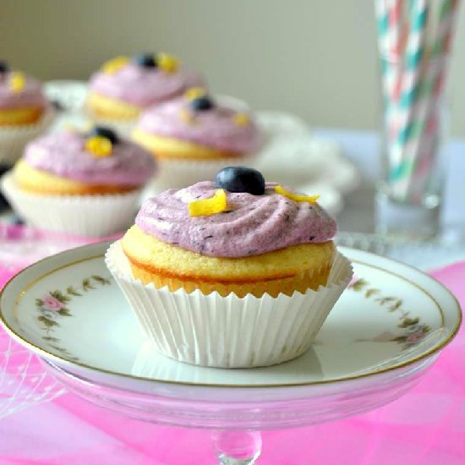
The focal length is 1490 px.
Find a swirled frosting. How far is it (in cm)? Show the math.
Position in the image: (235, 223)
Edge pixels: (137, 218), (335, 225)
Size in the image = sqrt((335 - 137)**2 + (225 - 218)**2) = 198 px
Physical size ~ 5.6 cm
Depth = focal length * physical size / size in the image = 1490 * 5.6 / 198 = 42.1 cm
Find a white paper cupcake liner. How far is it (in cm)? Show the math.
Position in the image: (229, 319)
Edge pixels: (136, 314), (322, 324)
Size in the image = sqrt((322 - 136)**2 + (324 - 314)**2) = 186 px
Physical size ~ 5.3 cm
Depth = focal length * physical size / size in the image = 1490 * 5.3 / 186 = 42.5 cm
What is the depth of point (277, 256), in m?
0.425
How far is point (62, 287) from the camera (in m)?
0.443
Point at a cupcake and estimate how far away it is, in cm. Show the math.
Position in the image: (231, 270)
Edge pixels: (109, 268), (351, 273)
Size in the image = sqrt((351 - 109)**2 + (273 - 268)**2) = 242 px
Physical size ~ 6.9 cm
Depth = focal length * physical size / size in the image = 1490 * 6.9 / 242 = 42.5 cm
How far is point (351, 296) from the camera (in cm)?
45.6
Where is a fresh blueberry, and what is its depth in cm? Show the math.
Position in the image: (240, 180)
Edge pixels: (216, 177), (264, 183)
Size in the image = sqrt((264 - 216)**2 + (183 - 177)**2) = 48 px
Physical size ~ 1.4 cm
Depth = focal length * physical size / size in the image = 1490 * 1.4 / 48 = 43.5 cm
